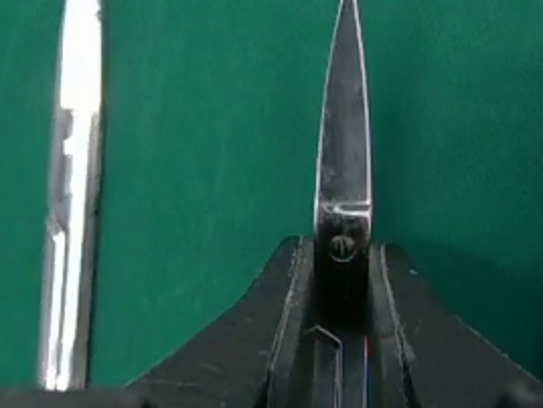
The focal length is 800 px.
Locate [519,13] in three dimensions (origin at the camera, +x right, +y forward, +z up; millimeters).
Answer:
(47, 147, 36)

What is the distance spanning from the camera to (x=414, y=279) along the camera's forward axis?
0.119 m

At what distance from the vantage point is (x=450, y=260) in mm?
154

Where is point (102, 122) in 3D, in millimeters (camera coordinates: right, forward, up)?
(-36, 172, 17)

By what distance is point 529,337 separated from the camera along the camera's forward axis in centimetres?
15.1

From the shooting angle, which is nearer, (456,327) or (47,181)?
(456,327)

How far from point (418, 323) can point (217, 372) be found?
2.7 cm

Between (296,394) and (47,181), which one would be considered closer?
(296,394)

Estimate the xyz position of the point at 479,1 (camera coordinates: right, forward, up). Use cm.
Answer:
(4.0, 14.9, 3.9)

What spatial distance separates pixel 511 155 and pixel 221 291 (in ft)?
0.213

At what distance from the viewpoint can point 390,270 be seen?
0.403ft

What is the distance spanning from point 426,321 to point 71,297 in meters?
0.099

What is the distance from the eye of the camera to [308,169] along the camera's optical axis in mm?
161

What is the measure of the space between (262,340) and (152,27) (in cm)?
9.2

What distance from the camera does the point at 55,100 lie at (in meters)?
0.175

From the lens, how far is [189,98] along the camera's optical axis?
167mm

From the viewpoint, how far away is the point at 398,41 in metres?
0.154

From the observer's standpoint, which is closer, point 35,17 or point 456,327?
point 456,327

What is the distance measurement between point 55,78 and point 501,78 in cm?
9.4

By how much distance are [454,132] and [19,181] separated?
9.5 centimetres

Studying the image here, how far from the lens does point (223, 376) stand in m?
0.085
